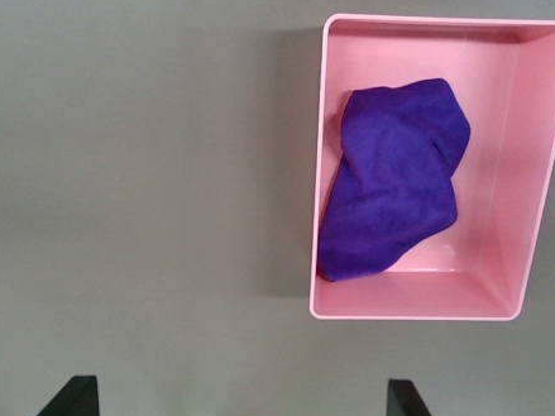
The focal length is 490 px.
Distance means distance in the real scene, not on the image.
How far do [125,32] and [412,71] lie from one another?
0.32m

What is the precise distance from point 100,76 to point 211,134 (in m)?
0.14

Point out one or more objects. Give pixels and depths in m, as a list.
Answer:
- cloth (391, 176): 0.575 m
- pink bin (542, 158): 0.499 m

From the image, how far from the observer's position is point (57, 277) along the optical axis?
0.65 m

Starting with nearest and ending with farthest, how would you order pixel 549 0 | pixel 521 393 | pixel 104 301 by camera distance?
1. pixel 549 0
2. pixel 104 301
3. pixel 521 393

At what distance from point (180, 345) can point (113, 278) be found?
5.27 inches

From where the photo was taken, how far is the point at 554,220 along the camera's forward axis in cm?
62.2

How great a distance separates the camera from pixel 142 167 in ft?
1.94

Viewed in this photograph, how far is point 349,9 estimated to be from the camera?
53.4 centimetres

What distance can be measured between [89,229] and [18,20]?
25.2cm

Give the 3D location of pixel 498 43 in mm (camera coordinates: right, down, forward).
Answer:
(248, -184, 544)

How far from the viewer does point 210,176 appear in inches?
23.50

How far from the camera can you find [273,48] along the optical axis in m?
0.55

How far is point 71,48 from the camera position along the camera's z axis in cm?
54.4

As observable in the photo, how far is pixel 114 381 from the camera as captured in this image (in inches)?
27.75

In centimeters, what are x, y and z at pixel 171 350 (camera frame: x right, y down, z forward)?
(-14.9, 20.1, 68.7)

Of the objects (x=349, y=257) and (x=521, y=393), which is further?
(x=521, y=393)

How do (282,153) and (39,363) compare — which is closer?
(282,153)
